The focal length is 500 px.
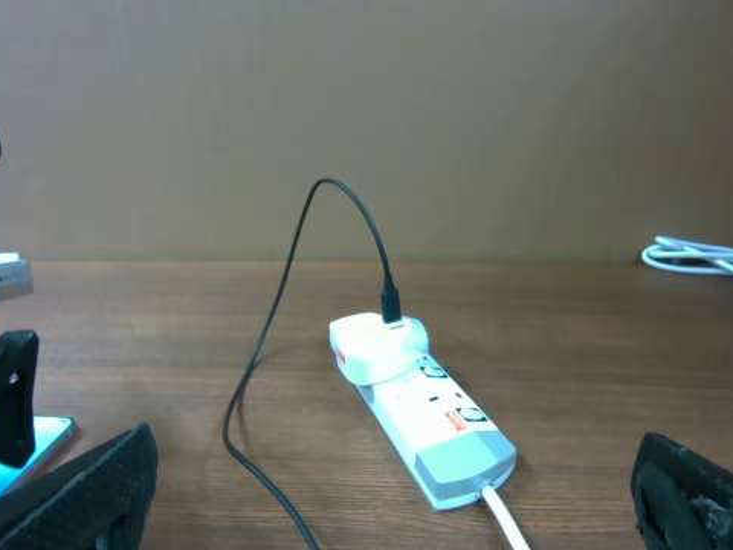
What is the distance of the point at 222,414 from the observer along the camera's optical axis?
15.46 inches

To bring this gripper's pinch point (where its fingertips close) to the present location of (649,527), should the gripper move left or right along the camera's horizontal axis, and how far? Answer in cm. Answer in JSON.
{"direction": "right", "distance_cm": 4.6}

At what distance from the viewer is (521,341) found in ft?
1.55

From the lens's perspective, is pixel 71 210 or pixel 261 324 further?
pixel 71 210

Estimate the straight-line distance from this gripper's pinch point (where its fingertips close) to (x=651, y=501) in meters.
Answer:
0.05

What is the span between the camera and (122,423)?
38.6 cm

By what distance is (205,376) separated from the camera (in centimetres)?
43.7

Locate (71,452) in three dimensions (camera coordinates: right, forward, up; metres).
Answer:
(-0.208, 0.360, -0.125)

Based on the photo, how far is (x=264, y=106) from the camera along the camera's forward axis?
58.9 centimetres

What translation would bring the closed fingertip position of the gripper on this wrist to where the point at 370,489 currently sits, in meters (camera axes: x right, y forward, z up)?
(-0.003, 0.226, -0.104)

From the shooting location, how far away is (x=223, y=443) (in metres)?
0.36

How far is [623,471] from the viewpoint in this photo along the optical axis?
324mm

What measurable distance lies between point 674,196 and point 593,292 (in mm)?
181

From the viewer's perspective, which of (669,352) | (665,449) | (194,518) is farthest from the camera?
(669,352)

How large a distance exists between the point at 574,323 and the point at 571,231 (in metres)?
0.18

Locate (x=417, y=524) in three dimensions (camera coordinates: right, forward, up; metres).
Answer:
(0.031, 0.296, -0.150)

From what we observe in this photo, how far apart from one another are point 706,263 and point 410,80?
1.468 feet

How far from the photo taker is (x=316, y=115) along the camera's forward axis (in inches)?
23.22

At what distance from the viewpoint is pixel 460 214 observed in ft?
2.07

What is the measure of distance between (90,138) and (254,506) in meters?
0.51

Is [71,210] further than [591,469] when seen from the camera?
Yes

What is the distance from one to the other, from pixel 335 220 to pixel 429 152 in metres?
0.15

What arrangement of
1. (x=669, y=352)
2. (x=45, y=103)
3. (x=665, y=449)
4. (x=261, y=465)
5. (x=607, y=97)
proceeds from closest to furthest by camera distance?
(x=665, y=449)
(x=261, y=465)
(x=669, y=352)
(x=607, y=97)
(x=45, y=103)

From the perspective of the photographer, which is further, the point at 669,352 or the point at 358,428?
the point at 669,352

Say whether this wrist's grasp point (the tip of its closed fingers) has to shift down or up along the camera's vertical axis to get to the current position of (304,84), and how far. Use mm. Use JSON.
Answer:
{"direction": "up", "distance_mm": 254}

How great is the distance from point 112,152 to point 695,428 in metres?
0.68

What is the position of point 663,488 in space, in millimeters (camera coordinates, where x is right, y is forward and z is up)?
(51, 82, -37)
